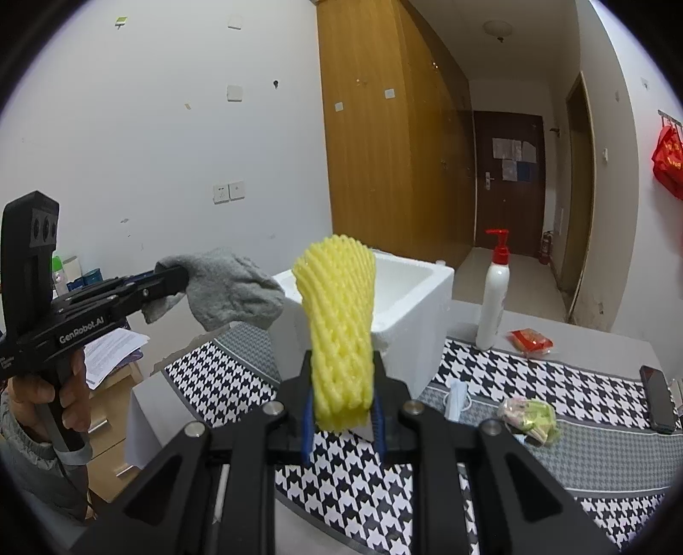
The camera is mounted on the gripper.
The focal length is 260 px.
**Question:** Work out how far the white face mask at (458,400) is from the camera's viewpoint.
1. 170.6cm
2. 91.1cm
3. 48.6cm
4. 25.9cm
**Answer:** 4

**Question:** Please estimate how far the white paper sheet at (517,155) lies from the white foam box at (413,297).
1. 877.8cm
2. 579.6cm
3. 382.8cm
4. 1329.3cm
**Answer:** 3

